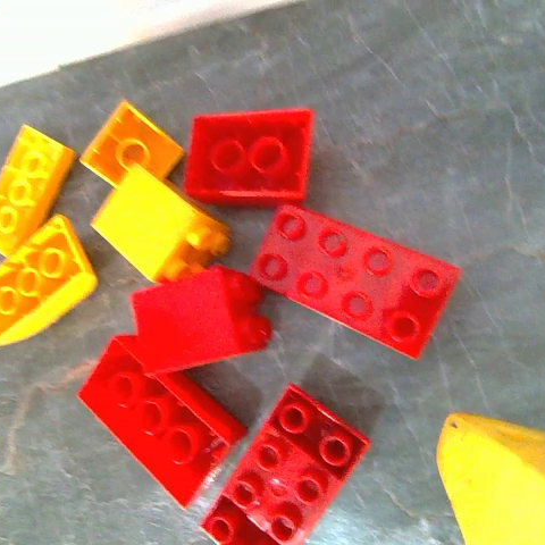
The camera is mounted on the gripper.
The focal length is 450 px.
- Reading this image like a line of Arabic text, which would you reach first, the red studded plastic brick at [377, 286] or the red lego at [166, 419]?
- The red studded plastic brick
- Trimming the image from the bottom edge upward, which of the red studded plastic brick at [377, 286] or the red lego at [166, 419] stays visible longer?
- The red studded plastic brick
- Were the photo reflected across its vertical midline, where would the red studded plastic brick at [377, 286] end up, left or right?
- Left
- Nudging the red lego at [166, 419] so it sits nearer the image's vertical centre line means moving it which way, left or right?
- Right
